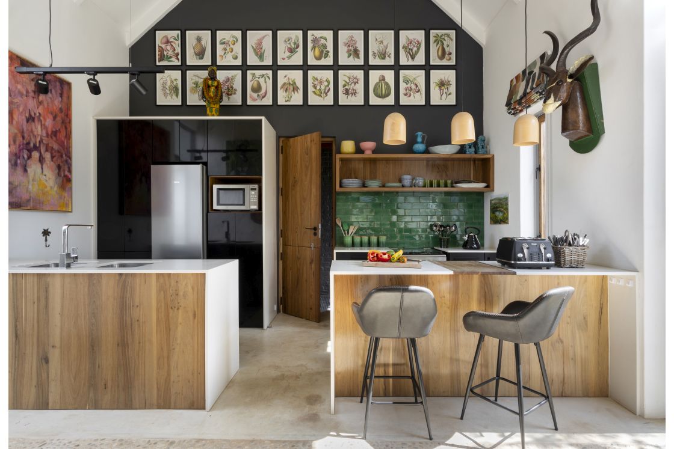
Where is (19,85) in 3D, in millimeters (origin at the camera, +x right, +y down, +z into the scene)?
(-2601, -1144, 3234)

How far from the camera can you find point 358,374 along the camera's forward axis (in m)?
2.69

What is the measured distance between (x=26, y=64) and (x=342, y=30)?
3423 millimetres

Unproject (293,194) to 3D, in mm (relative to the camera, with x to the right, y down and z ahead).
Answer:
(-529, -370, 4855)

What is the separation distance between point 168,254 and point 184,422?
2.38 metres

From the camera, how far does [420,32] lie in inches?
201

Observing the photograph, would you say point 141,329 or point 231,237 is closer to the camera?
point 141,329

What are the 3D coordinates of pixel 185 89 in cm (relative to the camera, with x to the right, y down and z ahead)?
(-197, -175, 512)

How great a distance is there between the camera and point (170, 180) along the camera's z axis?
4.33m

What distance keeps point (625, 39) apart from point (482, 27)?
110 inches

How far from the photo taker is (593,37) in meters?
2.82

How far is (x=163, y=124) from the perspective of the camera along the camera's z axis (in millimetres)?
4383

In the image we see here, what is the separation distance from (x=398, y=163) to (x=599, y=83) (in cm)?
253

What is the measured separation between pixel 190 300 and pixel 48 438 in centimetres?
101

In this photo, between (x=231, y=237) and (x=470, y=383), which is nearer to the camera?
(x=470, y=383)

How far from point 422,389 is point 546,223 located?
2319 mm

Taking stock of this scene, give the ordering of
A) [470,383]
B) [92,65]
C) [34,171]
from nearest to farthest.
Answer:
[470,383] → [34,171] → [92,65]

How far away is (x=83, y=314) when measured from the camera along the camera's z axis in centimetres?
245

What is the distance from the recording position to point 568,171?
3176 mm

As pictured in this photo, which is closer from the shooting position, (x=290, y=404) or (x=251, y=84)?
(x=290, y=404)

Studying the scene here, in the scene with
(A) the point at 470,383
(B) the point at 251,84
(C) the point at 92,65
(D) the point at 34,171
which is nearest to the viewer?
(A) the point at 470,383

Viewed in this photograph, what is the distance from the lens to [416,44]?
16.7ft

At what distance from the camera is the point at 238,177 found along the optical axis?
440 centimetres
